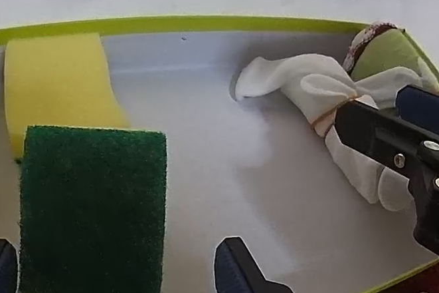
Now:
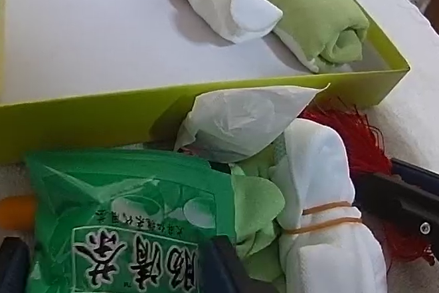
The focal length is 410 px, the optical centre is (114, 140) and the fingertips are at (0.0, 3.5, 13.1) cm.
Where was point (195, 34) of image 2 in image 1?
[339, 194]
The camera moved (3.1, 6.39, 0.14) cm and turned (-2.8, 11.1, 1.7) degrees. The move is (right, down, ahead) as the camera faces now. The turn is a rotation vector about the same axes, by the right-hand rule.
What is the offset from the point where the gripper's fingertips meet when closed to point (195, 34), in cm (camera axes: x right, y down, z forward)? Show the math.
Same point in image 1: (339, 194)
Lens distortion: large, but it mostly cancels out here
Corrected for the turn = (339, 194) rotated by (2.8, -11.1, -1.7) degrees = (245, 165)
Parallax in y = 165 - 34 = 131 px
Pixels from centre = 165 - 140 = 25 px
Depth = (focal length * move down - pixels from centre * move ahead) / parallax = (410 * 6.39 - 25 * 0.14) / 131 = (2619.9 - 3.5) / 131 = 2616.4 / 131 = 20.0 cm
Right of the camera ≈ 4.1 cm
Down from the camera ≈ -5.3 cm
From the fingertips = (right, down, depth) - fingertips = (4.1, -5.3, 20.0) - (0.0, 3.5, 13.1) = (4.1, -8.8, 6.9) cm
Is that point where the fingertips would close? no
